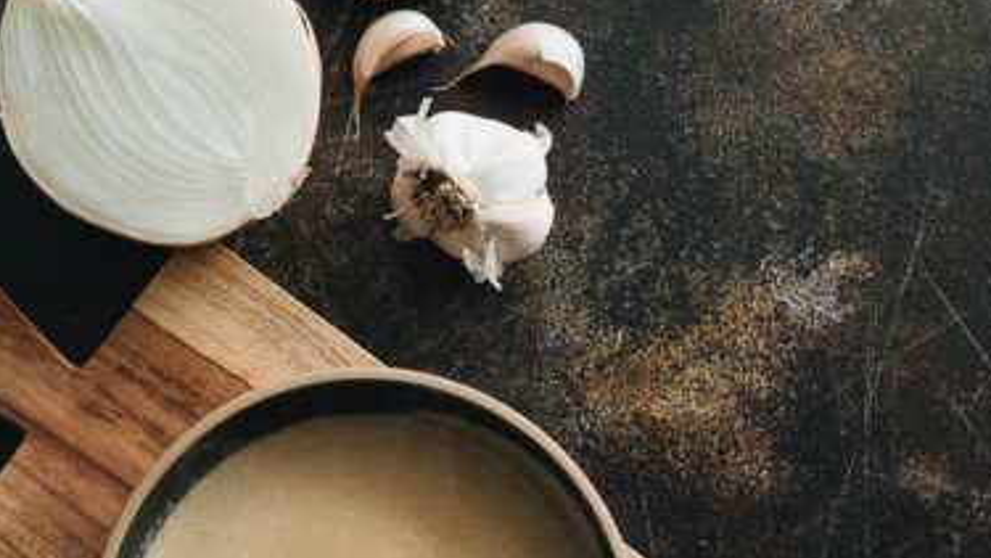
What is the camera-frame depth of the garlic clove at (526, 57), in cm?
64.0
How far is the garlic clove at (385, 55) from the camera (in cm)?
64.1
